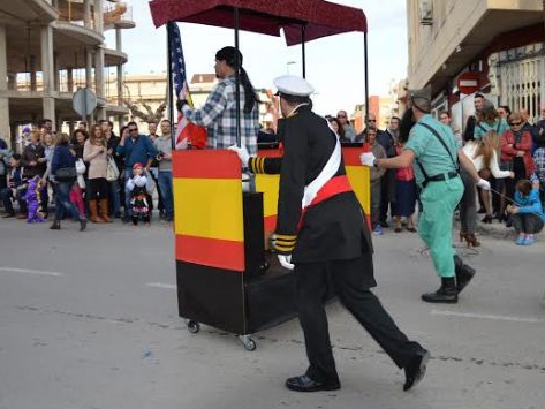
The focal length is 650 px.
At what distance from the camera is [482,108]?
10.5 meters

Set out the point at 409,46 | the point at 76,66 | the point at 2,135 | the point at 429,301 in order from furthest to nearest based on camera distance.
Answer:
the point at 76,66 > the point at 409,46 > the point at 2,135 > the point at 429,301

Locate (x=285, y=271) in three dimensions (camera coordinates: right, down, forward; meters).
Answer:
(0.10, 0.52, 5.06)

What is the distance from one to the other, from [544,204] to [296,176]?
8457 mm

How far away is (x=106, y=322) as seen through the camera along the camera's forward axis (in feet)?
18.2

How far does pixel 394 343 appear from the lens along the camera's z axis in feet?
12.4

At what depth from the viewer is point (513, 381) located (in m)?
3.90

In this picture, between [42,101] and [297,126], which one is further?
[42,101]

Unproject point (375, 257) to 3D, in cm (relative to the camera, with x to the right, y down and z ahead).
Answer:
(133, 69, 839)

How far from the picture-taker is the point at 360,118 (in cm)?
2059

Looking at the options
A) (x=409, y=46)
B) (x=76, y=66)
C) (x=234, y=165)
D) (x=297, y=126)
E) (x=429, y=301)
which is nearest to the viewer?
(x=297, y=126)

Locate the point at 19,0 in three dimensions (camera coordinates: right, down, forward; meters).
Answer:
(-10.70, -8.63, 28.14)

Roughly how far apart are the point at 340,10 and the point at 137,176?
24.6ft

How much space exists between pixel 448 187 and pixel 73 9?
4222cm

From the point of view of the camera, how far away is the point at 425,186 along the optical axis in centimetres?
582

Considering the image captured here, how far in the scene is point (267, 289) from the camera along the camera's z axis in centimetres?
480

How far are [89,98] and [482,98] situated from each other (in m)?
10.8

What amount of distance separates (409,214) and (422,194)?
5.08 m

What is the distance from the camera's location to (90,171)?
505 inches

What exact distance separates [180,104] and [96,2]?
123ft

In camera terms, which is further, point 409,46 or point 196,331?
point 409,46

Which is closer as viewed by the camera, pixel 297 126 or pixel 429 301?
pixel 297 126

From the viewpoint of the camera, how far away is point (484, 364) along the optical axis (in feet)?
13.9
